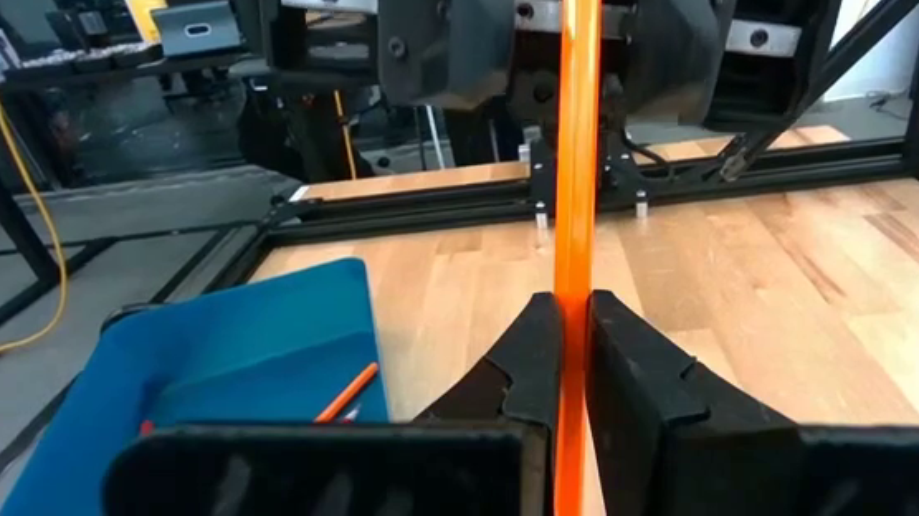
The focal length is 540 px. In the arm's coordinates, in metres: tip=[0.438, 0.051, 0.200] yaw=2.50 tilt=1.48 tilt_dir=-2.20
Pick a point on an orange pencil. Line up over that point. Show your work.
Orange pencil: pixel (351, 391)
Going straight down, the gripper lands at: (573, 317)
Gap right in the picture ~ -0.156 m
Gap up in the picture ~ 0.195 m (measured in the arm's xy plane; from this camera angle, the point appears below the landing spot)
Picture right, in the arm's axes = (cos(yaw), sin(yaw)) = (cos(2.50), sin(2.50)) = (-0.801, 0.598)
Picture up, in the arm's axes = (-sin(yaw), cos(yaw)) = (-0.598, -0.801)
Move = gap right * picture right + gap up * picture up = -0.156 * (-0.801, 0.598) + 0.195 * (-0.598, -0.801) = (0.008, -0.249) m
Target = tip + move = (0.438, 0.051) + (0.008, -0.249) = (0.446, -0.198) m
Length of the move = sqrt(0.008**2 + (-0.249)**2) = 0.249 m
Lined up already (within 0.02 m)? 0.249 >= 0.02, so no
